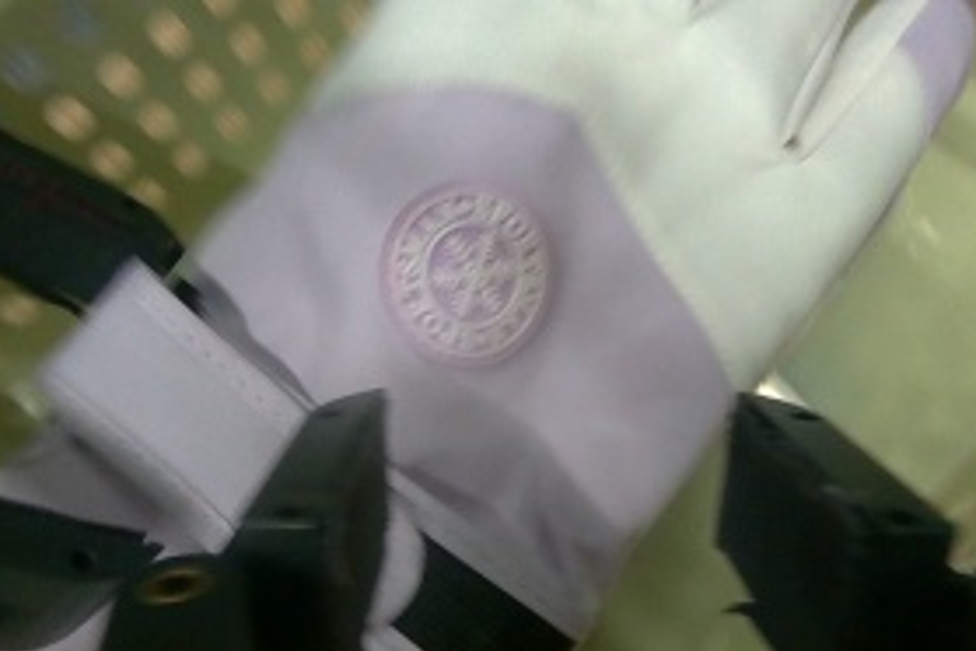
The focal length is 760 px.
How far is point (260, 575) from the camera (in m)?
0.07
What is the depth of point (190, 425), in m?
0.12
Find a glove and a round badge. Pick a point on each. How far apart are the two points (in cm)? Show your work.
Glove: pixel (568, 201), depth ≈ 12.4 cm
Round badge: pixel (463, 250), depth ≈ 12.2 cm
Difference across the image ≈ 1.9 cm
Depth difference = 12.4 - 12.2 = 0.2 cm
Straight-line distance = √(difference across the image² + depth difference²) = √(1.9² + 0.2²) = 1.9 cm
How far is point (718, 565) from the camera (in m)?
0.17
